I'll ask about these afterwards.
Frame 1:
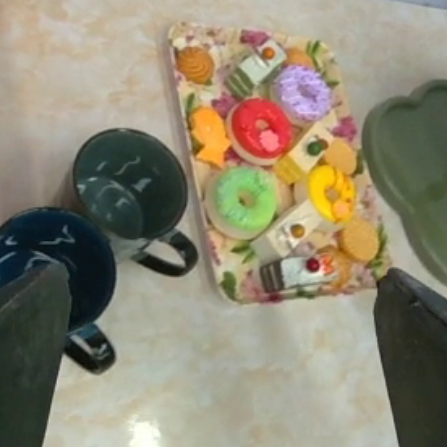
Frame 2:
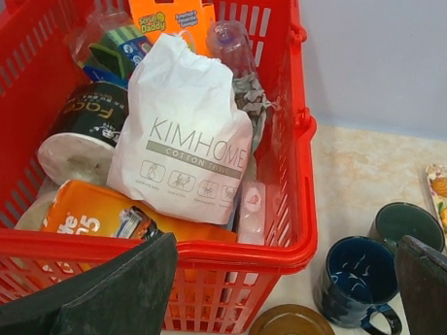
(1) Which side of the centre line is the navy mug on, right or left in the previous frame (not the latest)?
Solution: left
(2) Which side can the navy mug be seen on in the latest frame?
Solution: right
